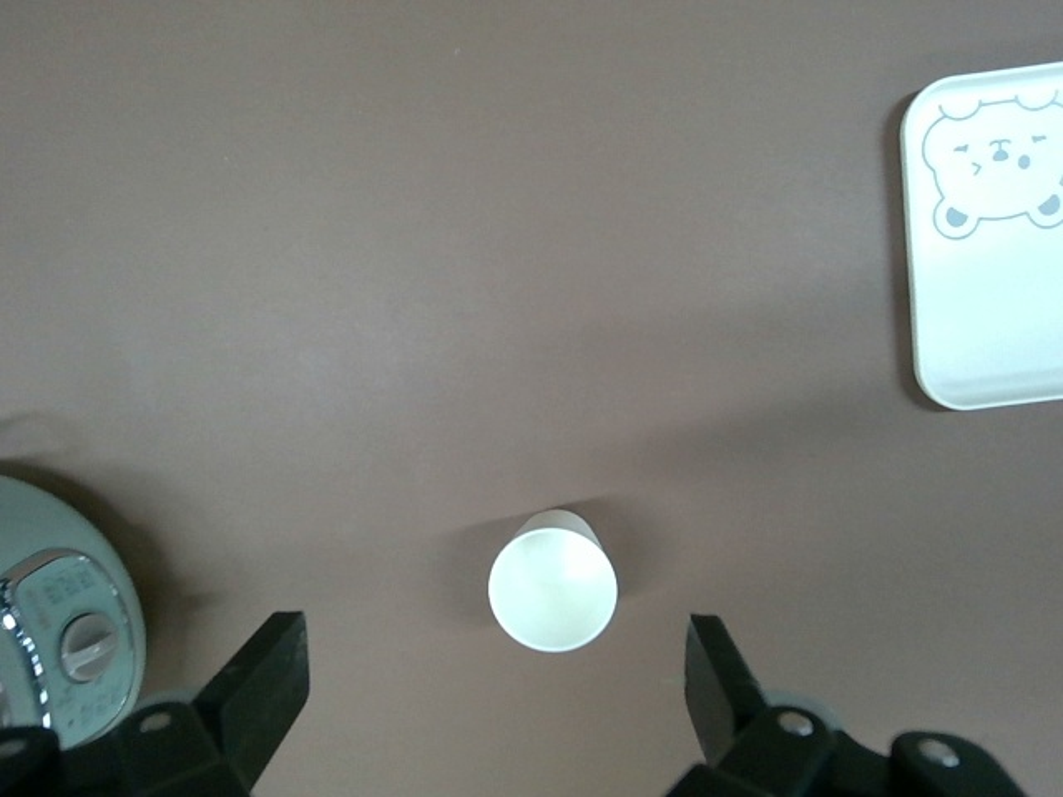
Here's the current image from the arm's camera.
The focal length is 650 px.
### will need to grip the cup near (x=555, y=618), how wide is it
Something like 7.5 cm.

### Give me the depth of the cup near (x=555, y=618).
The camera is 38.5 cm from the cup near (x=555, y=618).

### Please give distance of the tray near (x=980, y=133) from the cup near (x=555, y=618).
My estimate is 42.6 cm.

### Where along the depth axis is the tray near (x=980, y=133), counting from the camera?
Roughly 42.9 cm.

